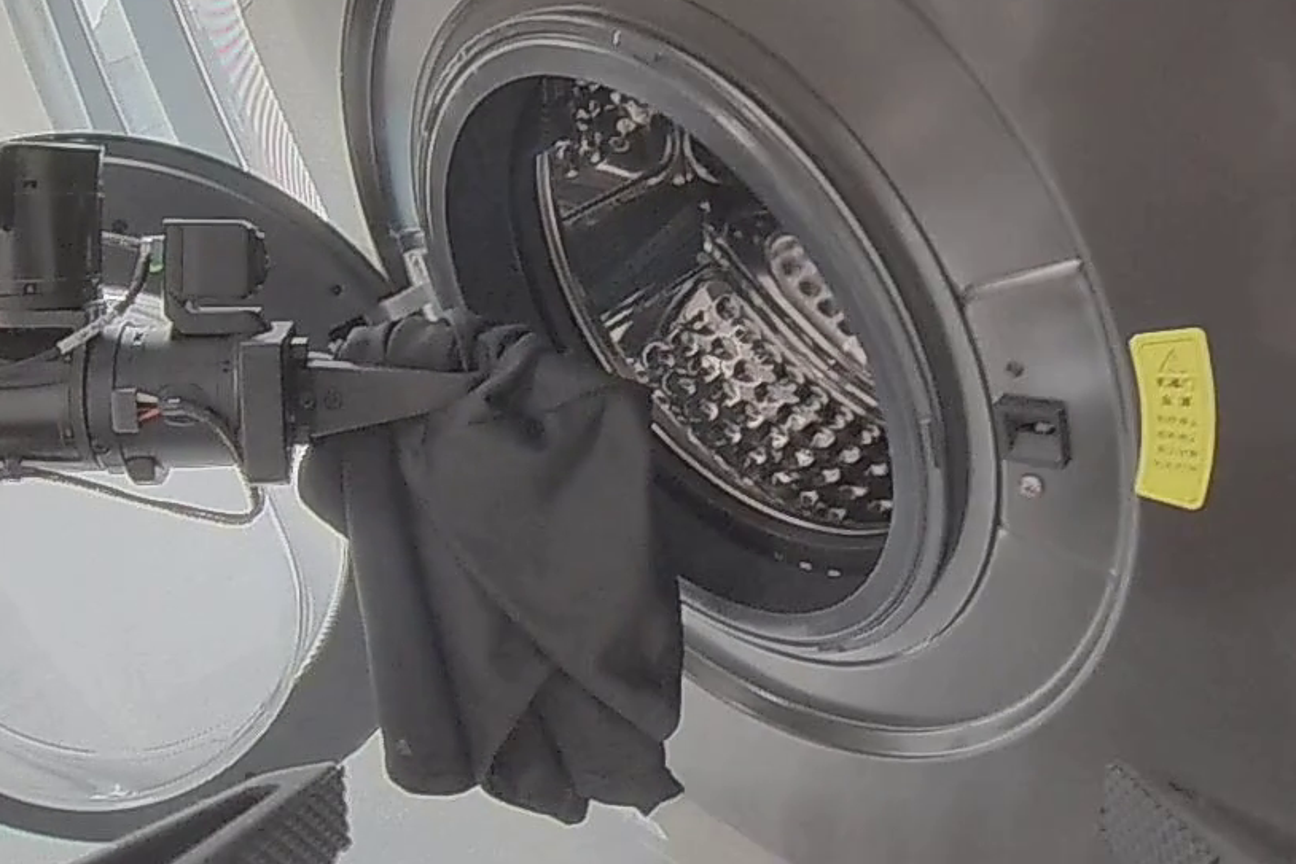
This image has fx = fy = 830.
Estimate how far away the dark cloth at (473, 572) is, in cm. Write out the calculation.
Actual size ≈ 13.0 cm
Opposite edges: (357, 592), (660, 542)
Apparent size = √((660 − 357)² + (592 − 542)²) = 307 px
Distance = focal length × actual size / apparent size = 830 × 13.0 / 307 = 35.1 cm
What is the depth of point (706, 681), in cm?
50.2
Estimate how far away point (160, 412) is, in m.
0.271
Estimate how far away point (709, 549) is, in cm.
48.2
